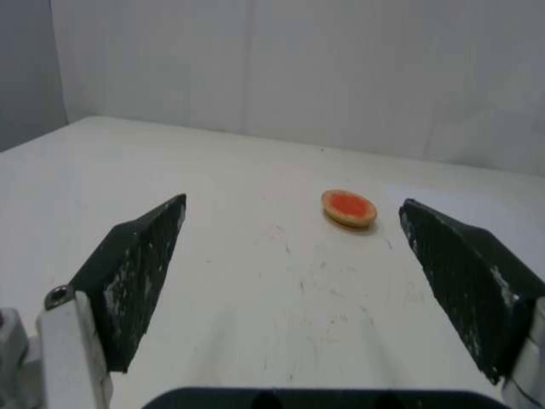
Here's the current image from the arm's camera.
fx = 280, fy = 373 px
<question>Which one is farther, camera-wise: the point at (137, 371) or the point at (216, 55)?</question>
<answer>The point at (216, 55).</answer>
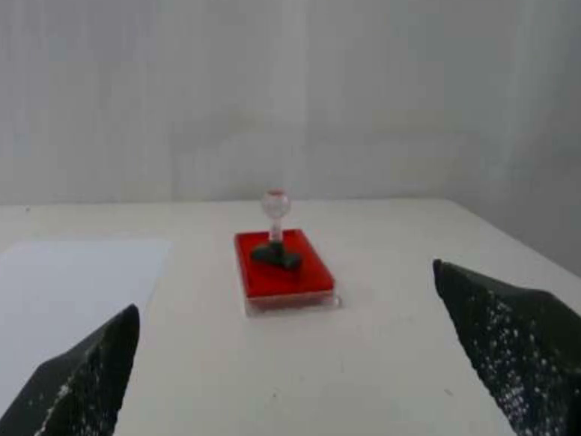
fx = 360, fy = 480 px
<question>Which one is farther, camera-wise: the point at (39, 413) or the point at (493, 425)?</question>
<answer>The point at (493, 425).</answer>
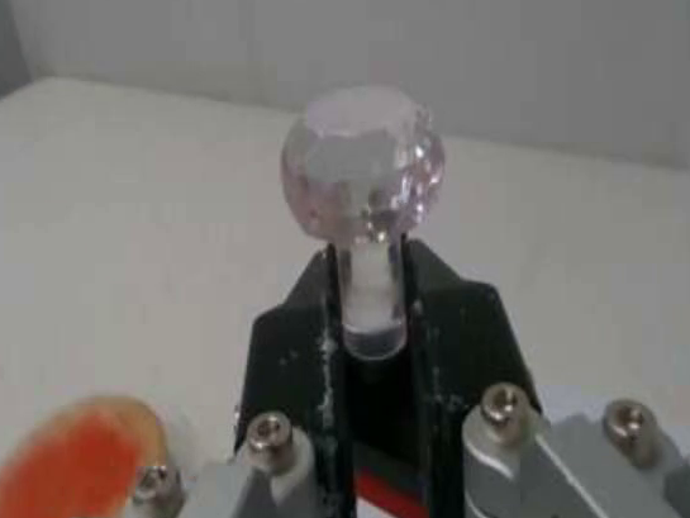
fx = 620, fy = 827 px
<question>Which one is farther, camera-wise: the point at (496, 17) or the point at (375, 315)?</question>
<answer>The point at (496, 17).</answer>
